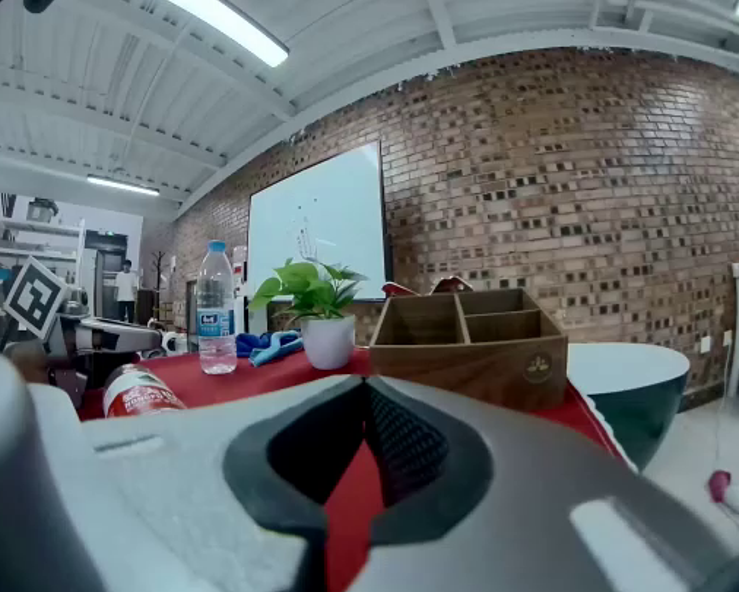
[INFO] sensor-to-spot at pixel (488, 212) distance: 1.105m.
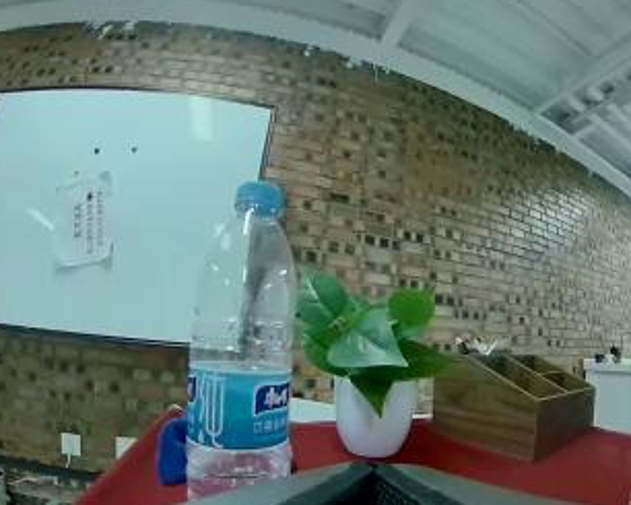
[INFO] sensor-to-spot at pixel (258, 153) distance: 1.151m.
